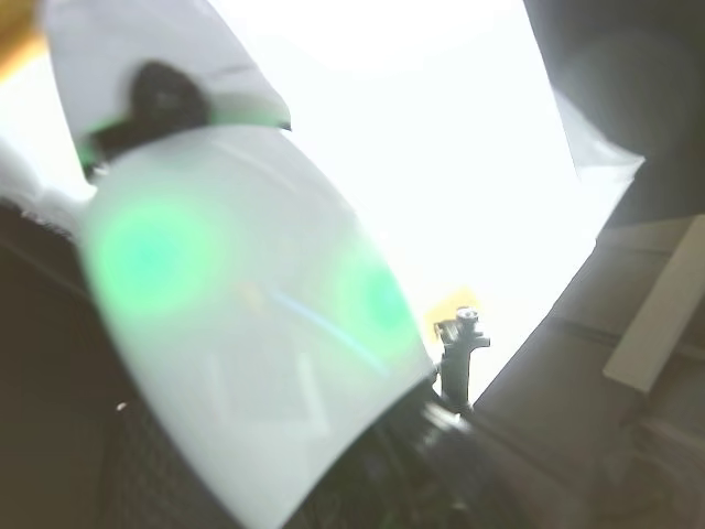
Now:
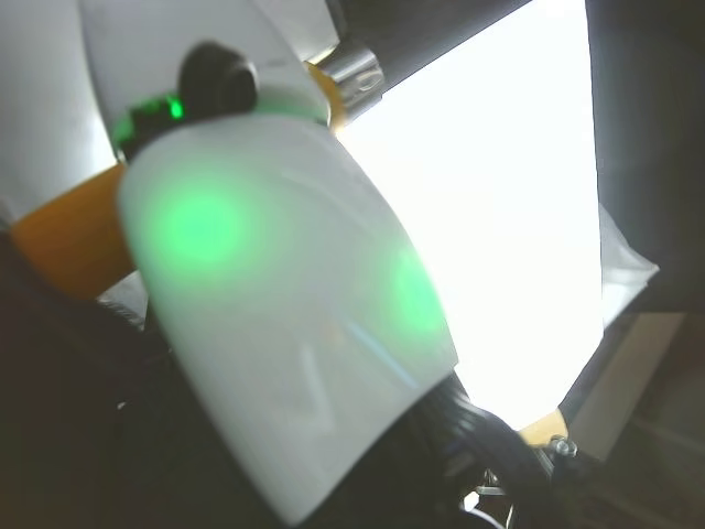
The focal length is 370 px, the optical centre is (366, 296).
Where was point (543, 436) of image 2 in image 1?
[455, 312]
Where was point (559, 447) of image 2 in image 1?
[464, 315]
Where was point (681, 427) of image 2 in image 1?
out of view
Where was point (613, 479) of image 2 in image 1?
[659, 411]
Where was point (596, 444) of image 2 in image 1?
[638, 373]
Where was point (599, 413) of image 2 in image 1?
[642, 345]
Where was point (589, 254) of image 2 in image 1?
[555, 151]
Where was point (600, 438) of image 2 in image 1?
[644, 370]
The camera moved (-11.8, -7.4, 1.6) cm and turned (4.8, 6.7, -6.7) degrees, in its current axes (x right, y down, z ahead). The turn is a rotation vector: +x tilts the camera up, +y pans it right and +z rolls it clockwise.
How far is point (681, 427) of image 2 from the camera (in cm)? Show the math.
In image 1: out of view, so can't triangulate
Depth by eye ≈ 183.7 cm
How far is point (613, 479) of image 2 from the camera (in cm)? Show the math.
In image 1: (659, 411)
Lens distortion: too large to triangulate
Depth by eye ≈ 182.9 cm
